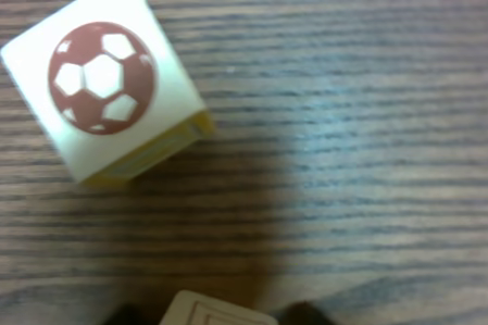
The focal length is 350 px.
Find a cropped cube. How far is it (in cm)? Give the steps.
Position in the image: (108, 90)
Opposite edges: (41, 126), (173, 50)
Size in pixels = √((173 - 41)² + (126 - 50)²) = 152 px
Physical size ≈ 2.9 cm
Depth = focal length × physical size / size in pixels = 350 × 2.9 / 152 = 6.7 cm
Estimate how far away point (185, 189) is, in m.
0.098
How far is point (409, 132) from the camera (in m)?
0.096
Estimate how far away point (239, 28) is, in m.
0.095
